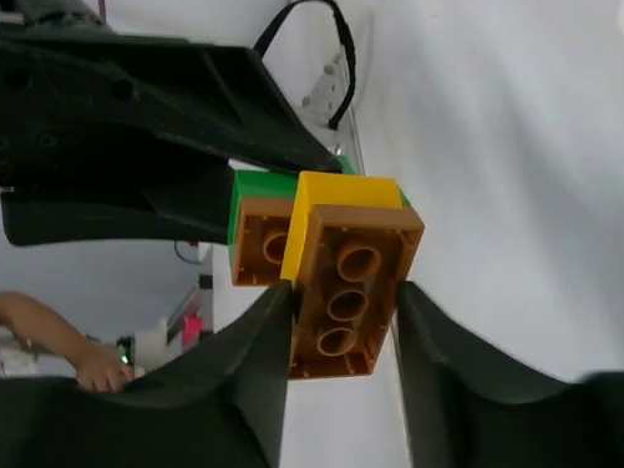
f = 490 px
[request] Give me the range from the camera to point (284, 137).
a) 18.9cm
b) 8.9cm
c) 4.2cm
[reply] a)
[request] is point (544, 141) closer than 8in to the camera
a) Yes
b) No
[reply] b)
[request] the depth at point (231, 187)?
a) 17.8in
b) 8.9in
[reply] b)
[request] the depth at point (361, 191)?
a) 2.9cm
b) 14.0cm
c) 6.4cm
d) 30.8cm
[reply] b)
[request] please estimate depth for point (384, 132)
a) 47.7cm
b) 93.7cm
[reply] a)
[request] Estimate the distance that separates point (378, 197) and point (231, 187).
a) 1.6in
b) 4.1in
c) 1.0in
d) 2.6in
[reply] b)
